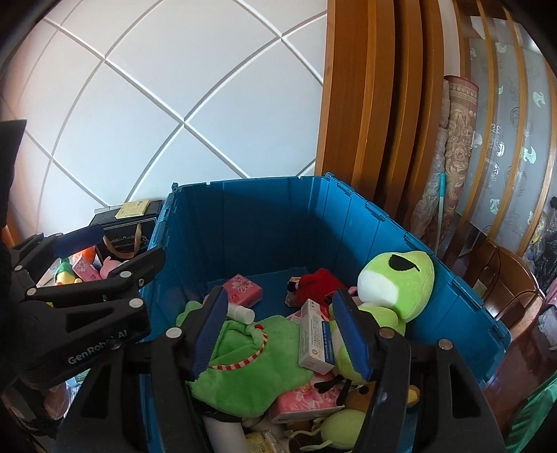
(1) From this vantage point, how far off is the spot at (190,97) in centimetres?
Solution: 51.6 cm
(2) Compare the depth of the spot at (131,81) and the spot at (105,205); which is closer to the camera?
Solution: The spot at (131,81)
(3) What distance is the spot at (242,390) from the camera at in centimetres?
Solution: 19.5 cm
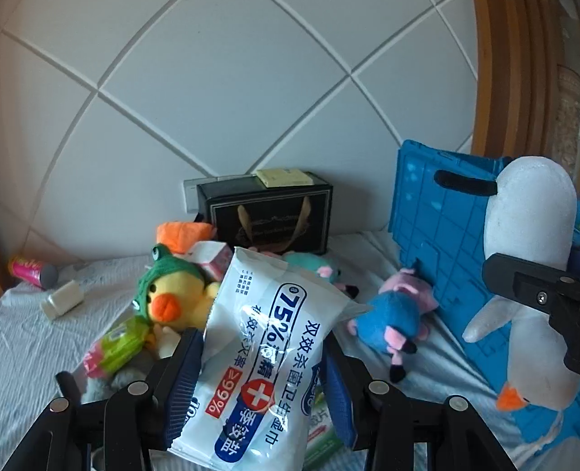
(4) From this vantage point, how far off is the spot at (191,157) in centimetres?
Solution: 60.9 cm
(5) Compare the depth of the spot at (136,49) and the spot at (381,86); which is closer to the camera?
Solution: The spot at (136,49)
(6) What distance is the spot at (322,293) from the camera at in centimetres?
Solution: 11.2 cm
